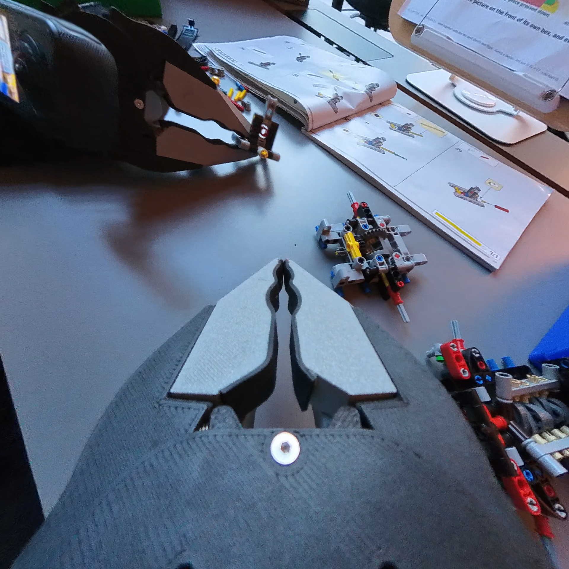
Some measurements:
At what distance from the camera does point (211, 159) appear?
226 mm
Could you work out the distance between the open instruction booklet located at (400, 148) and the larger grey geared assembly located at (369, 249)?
198 mm
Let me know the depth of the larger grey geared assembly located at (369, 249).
207 mm
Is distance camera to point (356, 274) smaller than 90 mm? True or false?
false
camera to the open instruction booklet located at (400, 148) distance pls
312 mm
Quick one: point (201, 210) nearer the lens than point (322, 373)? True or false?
false
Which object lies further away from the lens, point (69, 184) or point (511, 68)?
point (511, 68)
